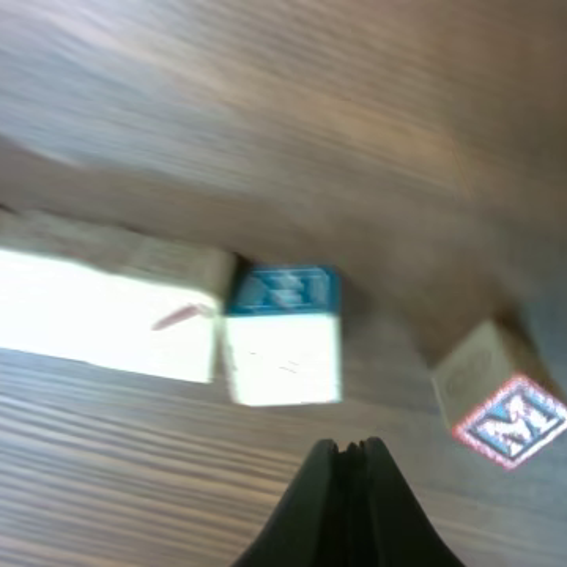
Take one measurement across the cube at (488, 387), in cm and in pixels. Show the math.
Real size ≈ 4.1 cm
Edge pixels: (457, 346), (536, 450)
Apparent size = √((536 - 457)² + (450 - 346)²) = 131 px
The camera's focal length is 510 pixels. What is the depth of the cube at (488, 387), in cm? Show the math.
Depth = focal length · real size / apparent size = 510 · 4.1 / 131 = 16.0 cm
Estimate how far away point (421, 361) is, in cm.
18.1
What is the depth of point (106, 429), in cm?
19.1
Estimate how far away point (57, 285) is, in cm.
13.0
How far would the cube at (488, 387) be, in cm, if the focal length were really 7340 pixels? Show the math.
Depth = focal length · real size / apparent size = 7340 · 4.1 / 131 = 229.7 cm
